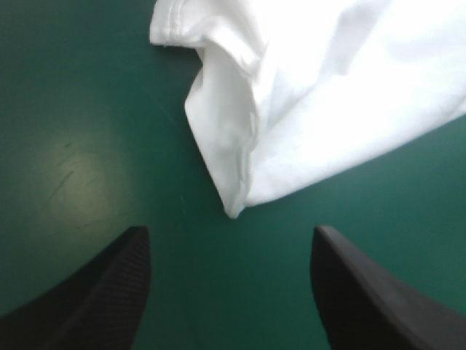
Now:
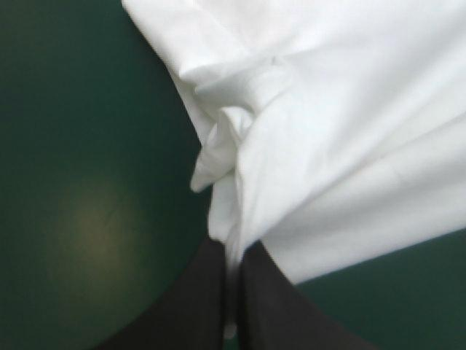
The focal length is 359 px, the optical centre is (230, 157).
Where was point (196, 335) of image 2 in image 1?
on the gripper
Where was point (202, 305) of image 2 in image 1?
on the gripper
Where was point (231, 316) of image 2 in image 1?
on the gripper
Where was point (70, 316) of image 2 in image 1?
out of view
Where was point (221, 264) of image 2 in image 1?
on the gripper
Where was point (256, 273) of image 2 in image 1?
on the gripper
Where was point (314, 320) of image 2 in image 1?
on the gripper
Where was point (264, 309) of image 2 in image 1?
on the gripper
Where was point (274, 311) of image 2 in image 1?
on the gripper
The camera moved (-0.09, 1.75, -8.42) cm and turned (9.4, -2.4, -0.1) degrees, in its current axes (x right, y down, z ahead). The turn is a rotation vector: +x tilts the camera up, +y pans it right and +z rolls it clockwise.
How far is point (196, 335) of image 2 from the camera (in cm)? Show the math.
Match in image 1: it moves with the camera, so can't triangulate
Estimated depth ≈ 6.2 cm
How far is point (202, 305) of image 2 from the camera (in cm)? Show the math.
Match in image 1: it moves with the camera, so can't triangulate
Estimated depth ≈ 7.3 cm
